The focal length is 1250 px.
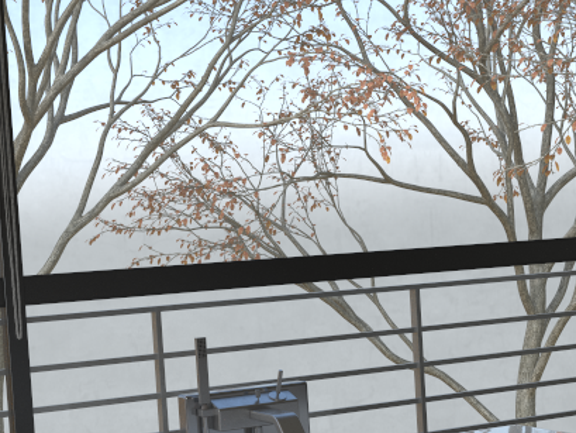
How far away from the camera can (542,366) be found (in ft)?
64.1

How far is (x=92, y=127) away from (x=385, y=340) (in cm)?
174

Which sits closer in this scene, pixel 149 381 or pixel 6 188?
pixel 6 188

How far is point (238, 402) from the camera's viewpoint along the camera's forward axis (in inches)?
140

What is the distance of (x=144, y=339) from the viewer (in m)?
5.50

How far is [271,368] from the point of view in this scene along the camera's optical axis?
18.8ft

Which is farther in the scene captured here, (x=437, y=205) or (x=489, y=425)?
(x=489, y=425)

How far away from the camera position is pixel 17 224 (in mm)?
3859

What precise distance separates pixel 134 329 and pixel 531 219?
1521 cm

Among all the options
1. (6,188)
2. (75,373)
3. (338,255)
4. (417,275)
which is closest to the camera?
(6,188)

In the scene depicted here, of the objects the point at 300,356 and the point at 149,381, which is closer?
the point at 149,381

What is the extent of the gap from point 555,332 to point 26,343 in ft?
54.9

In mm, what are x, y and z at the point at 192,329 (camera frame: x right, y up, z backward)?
(-433, -509, -5605)

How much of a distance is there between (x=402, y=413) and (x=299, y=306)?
78 centimetres

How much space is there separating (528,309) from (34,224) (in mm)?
14848

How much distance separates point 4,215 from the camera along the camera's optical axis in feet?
12.6

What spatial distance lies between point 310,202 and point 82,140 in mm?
1172

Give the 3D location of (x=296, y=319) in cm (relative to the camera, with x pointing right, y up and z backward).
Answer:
(4, -48, -586)

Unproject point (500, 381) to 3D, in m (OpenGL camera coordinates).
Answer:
(1.11, -0.86, -6.53)

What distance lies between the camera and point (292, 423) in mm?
3414

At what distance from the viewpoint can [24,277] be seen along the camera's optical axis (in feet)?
12.7

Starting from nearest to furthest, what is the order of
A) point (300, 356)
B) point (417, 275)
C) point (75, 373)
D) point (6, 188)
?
point (6, 188)
point (75, 373)
point (300, 356)
point (417, 275)

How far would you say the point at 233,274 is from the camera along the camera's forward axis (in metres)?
4.22
